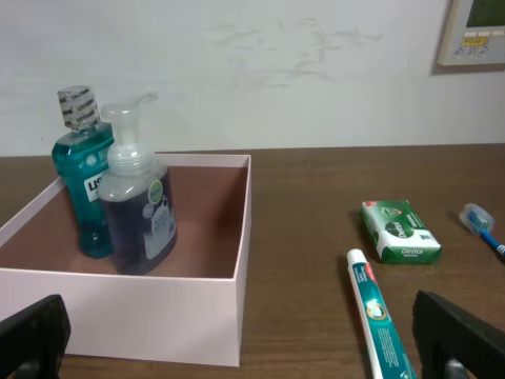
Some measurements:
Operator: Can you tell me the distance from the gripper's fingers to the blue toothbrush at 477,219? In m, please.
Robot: Around 0.409 m.
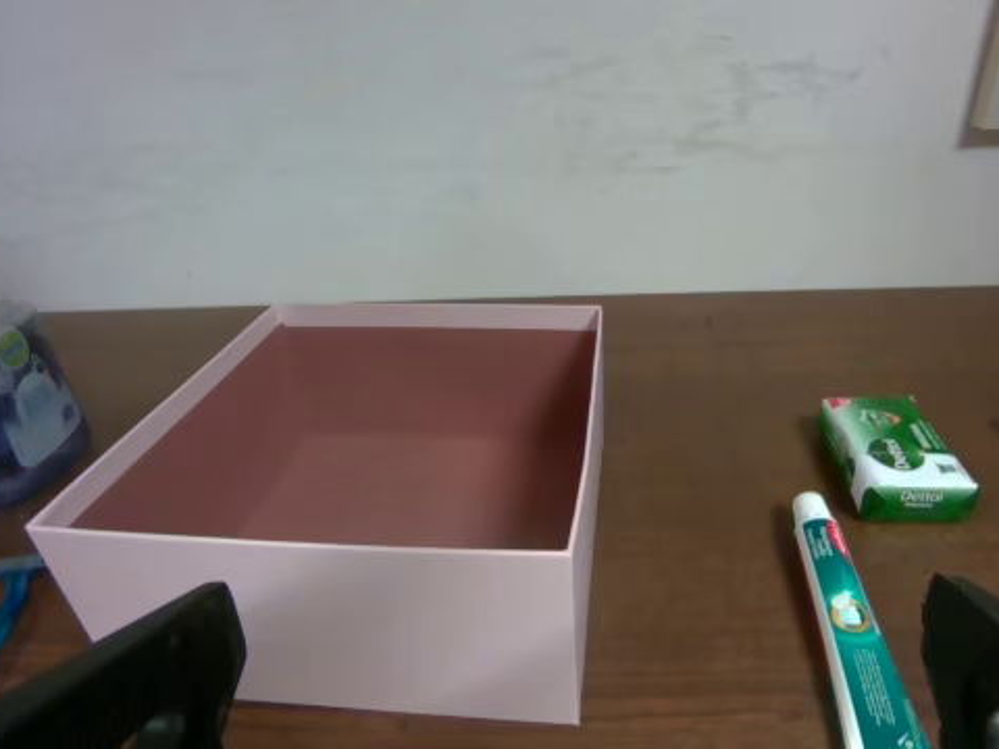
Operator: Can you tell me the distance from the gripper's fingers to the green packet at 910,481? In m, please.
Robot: Around 0.302 m.
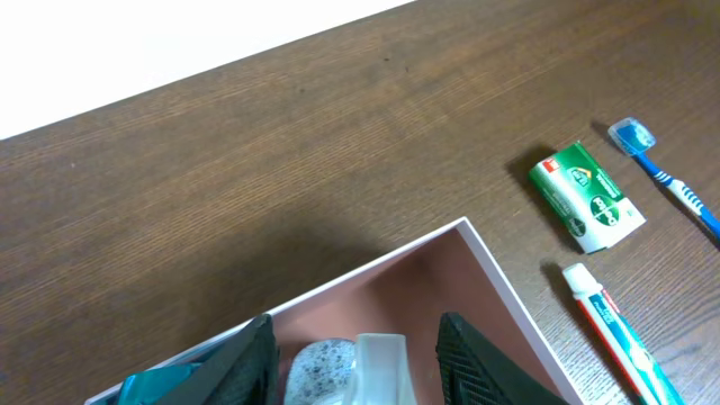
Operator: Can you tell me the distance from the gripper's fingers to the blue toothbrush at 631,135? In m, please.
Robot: Around 0.387 m.
